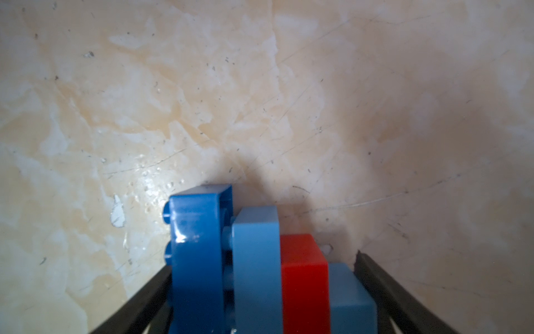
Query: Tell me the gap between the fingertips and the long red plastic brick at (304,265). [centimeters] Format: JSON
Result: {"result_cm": 3.1}
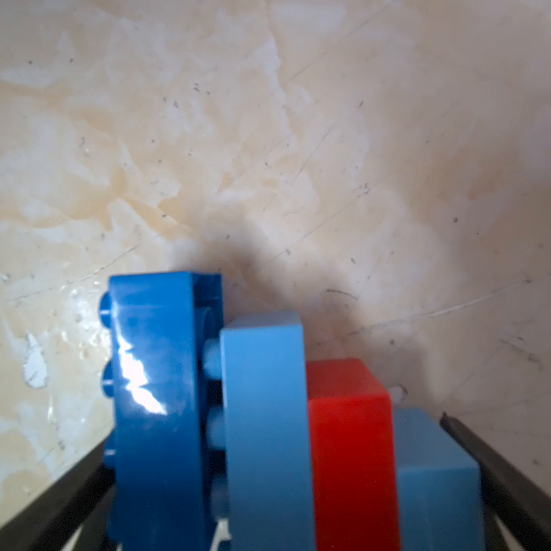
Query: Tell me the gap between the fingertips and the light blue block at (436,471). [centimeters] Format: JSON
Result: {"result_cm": 4.3}
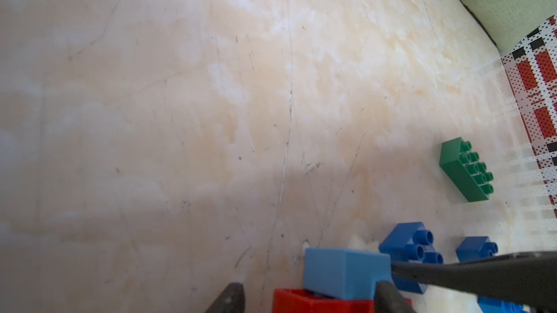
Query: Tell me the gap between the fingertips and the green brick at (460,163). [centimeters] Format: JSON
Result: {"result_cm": 20.4}
